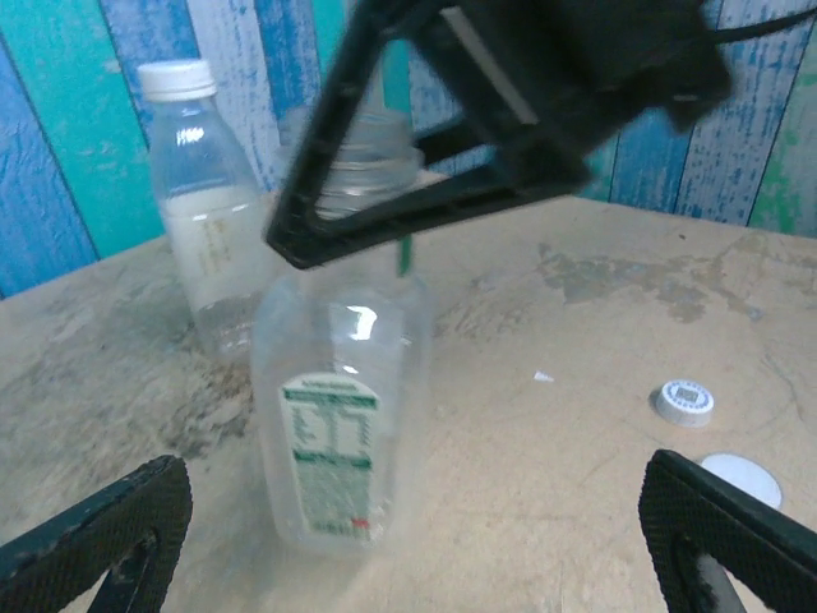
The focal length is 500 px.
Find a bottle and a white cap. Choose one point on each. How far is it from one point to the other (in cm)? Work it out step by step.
Bottle: pixel (206, 188), depth ~ 29.8 cm
White cap: pixel (180, 79), depth ~ 27.1 cm
Offset across the image ~ 5.3 cm
Depth offset = 29.8 - 27.1 = 2.7 cm
Total distance = sqrt(offset across the image**2 + depth offset**2) = sqrt(5.3**2 + 2.7**2) = 5.9 cm
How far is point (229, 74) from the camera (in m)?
0.62
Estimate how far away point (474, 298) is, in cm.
43.5
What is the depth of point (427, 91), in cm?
75.7
